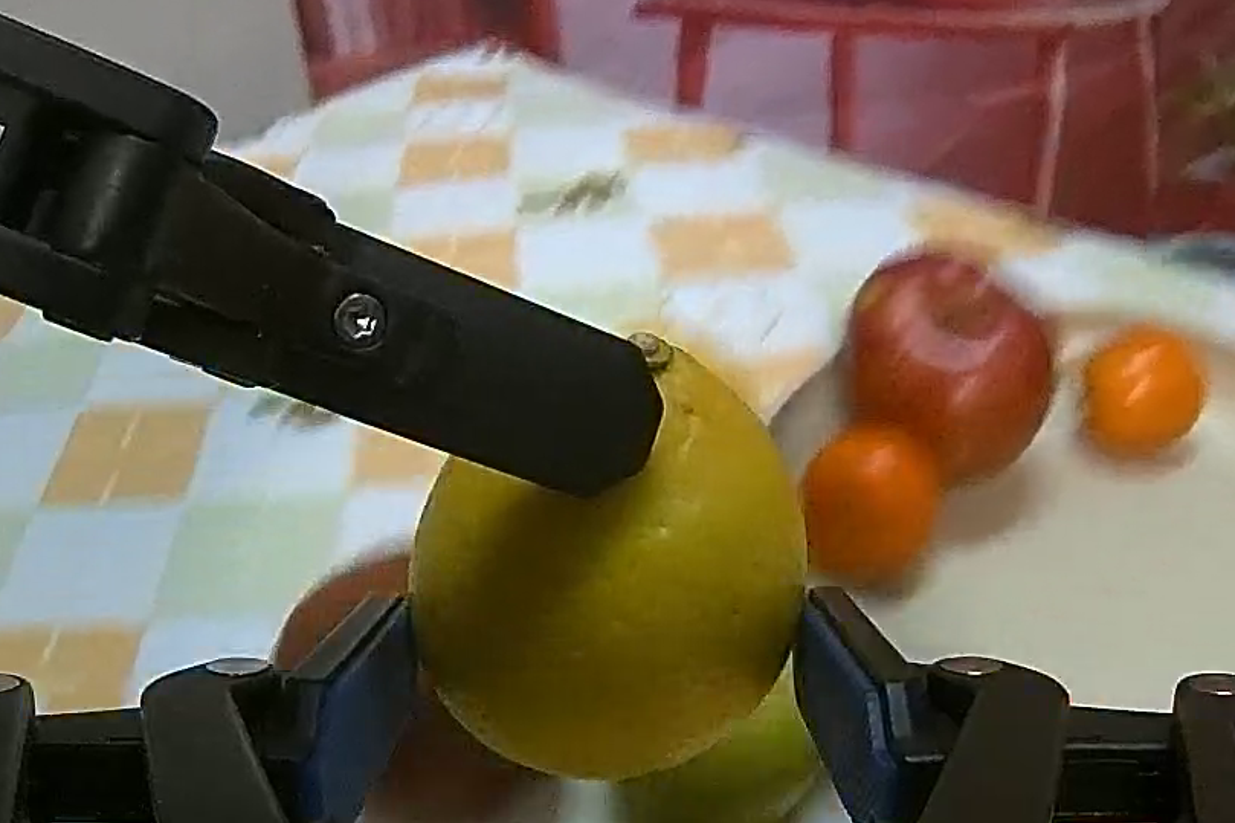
Q: Is the dark red apple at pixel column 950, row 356 broader than 42 mm?
A: Yep.
Q: Horizontally speaking, does the dark red apple need to move left or right to be in the middle of the image?
A: left
